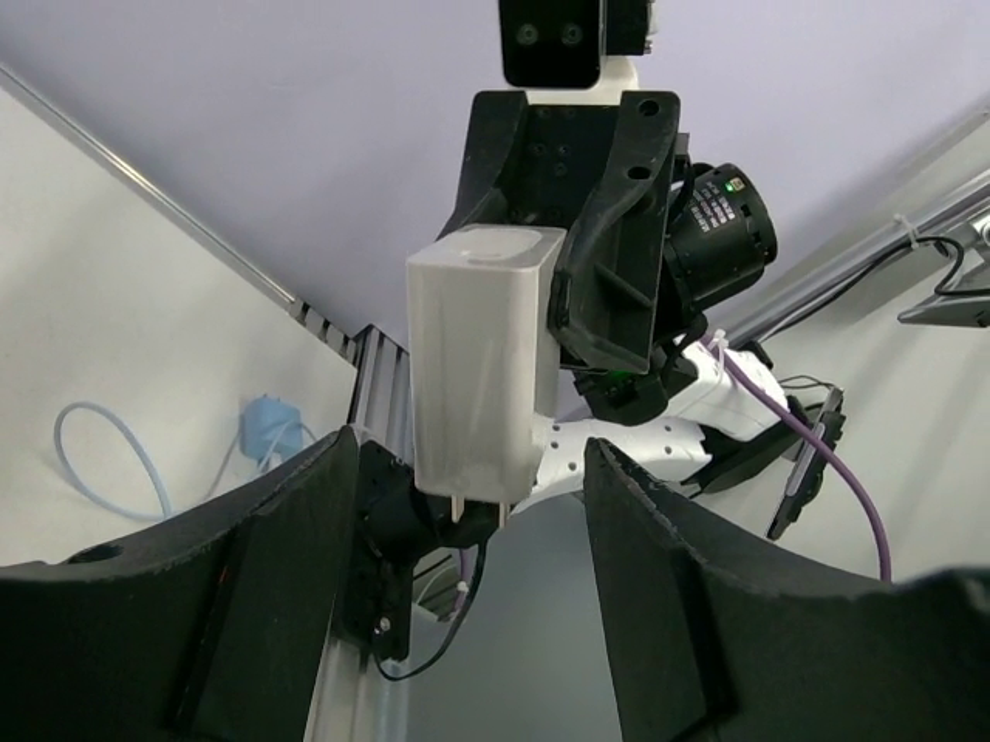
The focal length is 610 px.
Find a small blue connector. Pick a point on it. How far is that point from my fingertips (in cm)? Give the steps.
Where the fingertips would meet: at (468, 447), depth ~ 14.9 cm
Small blue connector: at (269, 418), depth ~ 47.1 cm
Ahead = object depth - fingertip depth = 47.1 - 14.9 = 32.2 cm
Right of the fingertips ~ -16.8 cm
Down from the fingertips ~ 1.6 cm
Straight-line distance = sqrt(ahead**2 + right**2 + down**2) = sqrt(32.2**2 + (-16.8)**2 + 1.6**2) = 36.4 cm
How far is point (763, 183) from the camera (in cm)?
66.5
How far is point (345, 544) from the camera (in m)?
0.137
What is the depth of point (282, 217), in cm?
63.6
